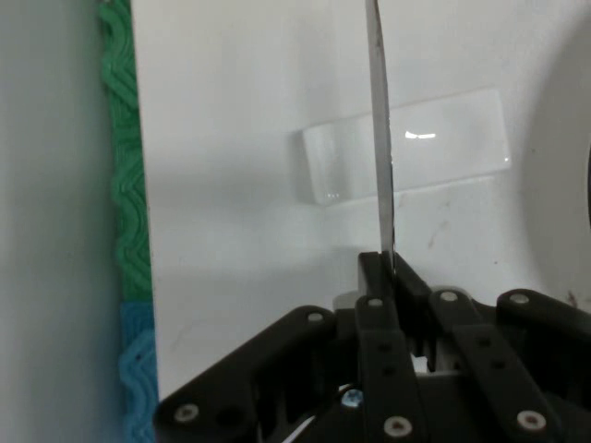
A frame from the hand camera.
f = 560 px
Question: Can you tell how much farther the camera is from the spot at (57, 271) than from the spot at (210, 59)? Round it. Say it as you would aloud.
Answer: Nineteen centimetres.

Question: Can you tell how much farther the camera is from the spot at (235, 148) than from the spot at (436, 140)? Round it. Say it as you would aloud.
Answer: Four centimetres.

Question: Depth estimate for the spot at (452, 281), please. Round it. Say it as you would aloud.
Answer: Twenty-three centimetres.

